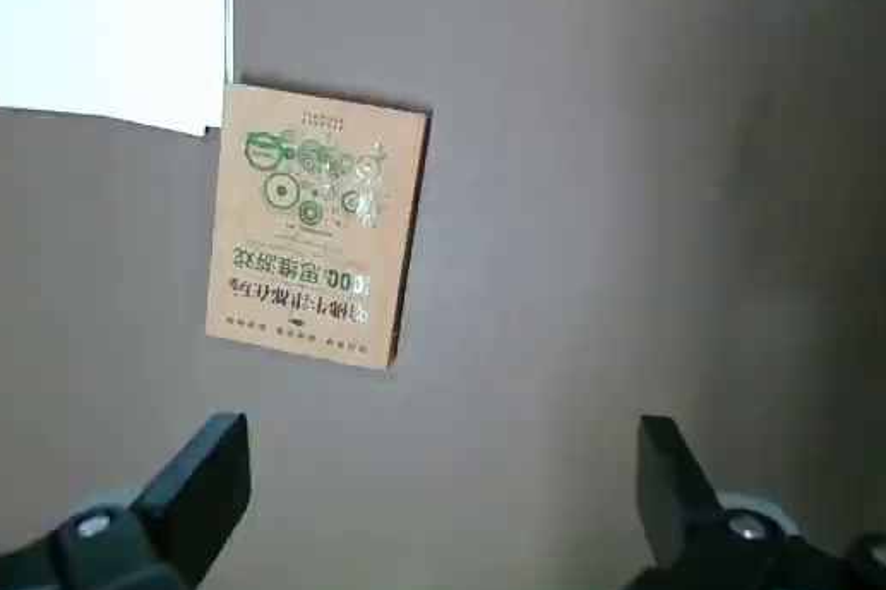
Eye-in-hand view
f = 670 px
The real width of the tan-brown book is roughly 17.3 centimeters.
